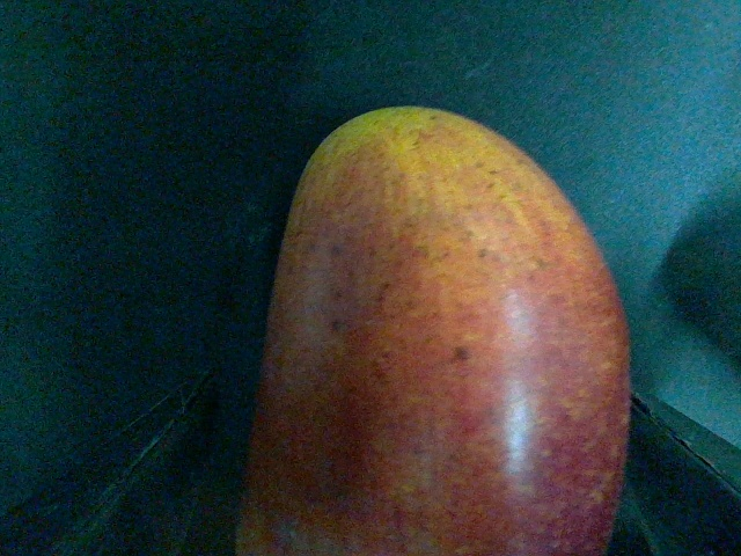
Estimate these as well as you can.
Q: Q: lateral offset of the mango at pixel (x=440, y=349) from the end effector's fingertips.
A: 0.1 centimetres right
